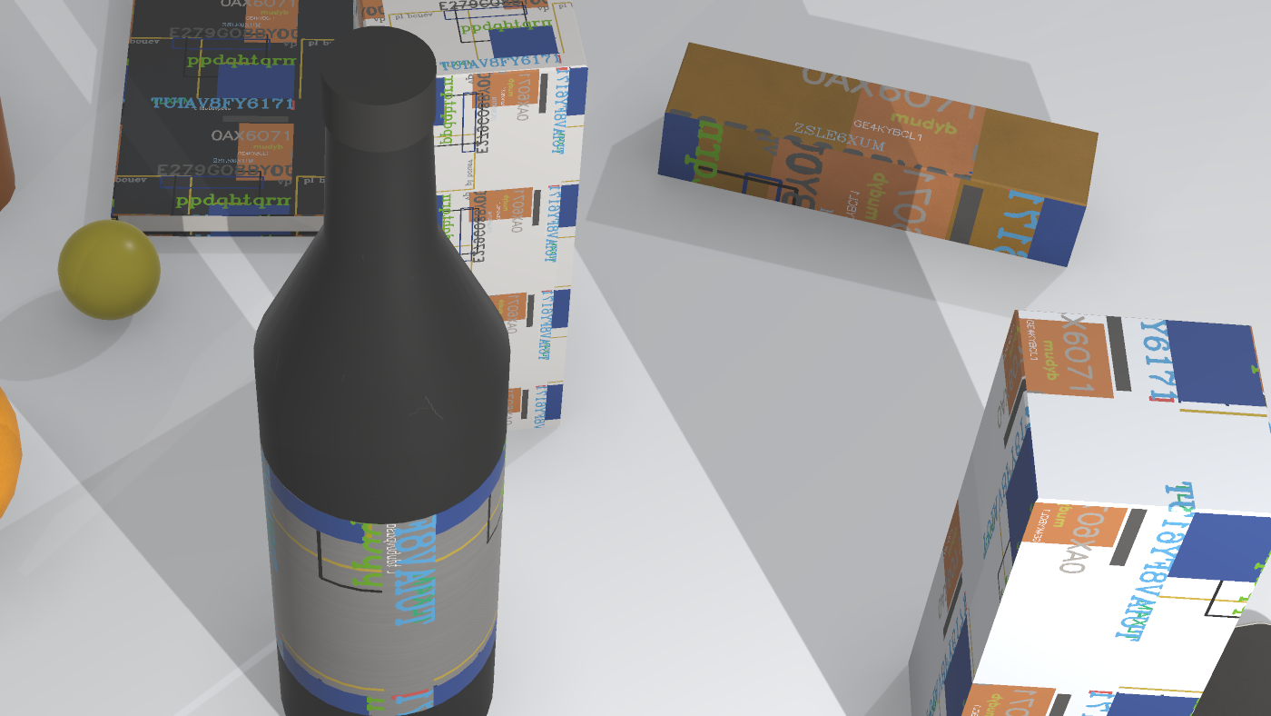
Query: The box near column 878, row 154 — depth, in centimeters? Round it.
Result: 97
Query: Guess how far the ball near column 109, row 270 is from the lens. (in centimeters) Round it.
Result: 91
Query: Nearer to camera: the surface at column 550, row 240, or the bottle near column 383, row 418?
Result: bottle near column 383, row 418
Query: distance camera the surface at column 950, row 597
(in centimeters) Round it.
Result: 78
Query: How far would I have to move to get from the surface at column 950, row 597 to the box near column 878, row 154 in a straight line, in centimeters? Round it.
Result: 25
Query: I'm trying to figure out if the surface at column 1136, row 557 or the surface at column 598, row 86 is closer to the camera. Which?
Result: surface at column 1136, row 557
Query: What's the camera depth reading for the surface at column 1243, row 443, in centimeters? Round it.
Result: 68
